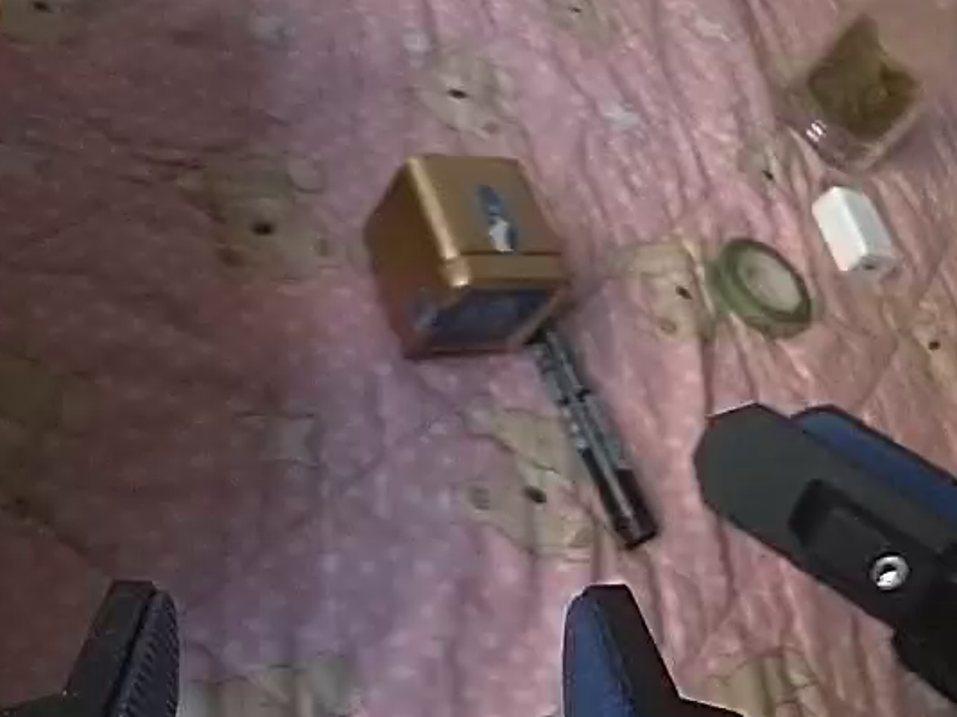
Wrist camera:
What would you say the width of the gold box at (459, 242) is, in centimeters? 6.0 centimeters
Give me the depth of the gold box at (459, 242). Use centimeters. The gold box at (459, 242) sits about 34.4 centimeters away.
